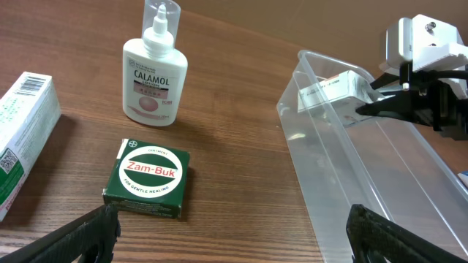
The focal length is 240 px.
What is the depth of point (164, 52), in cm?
21.8
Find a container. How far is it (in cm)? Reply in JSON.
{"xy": [408, 180], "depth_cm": 29.3}
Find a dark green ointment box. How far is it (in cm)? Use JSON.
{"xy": [145, 188], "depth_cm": 20.5}
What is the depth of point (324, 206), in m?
0.251
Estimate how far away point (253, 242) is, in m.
0.233
